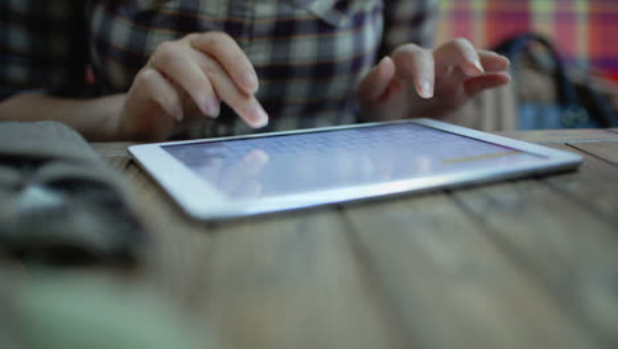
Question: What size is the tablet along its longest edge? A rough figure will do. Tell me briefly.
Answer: 23 cm.

